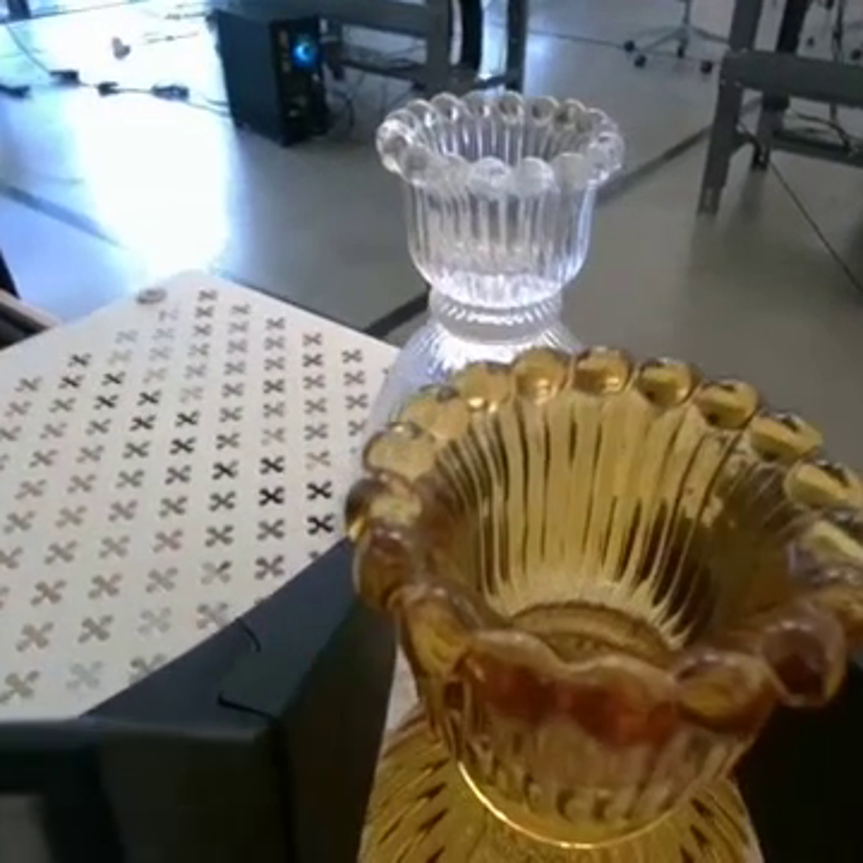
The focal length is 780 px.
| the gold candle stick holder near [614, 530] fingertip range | 3.1 cm. |
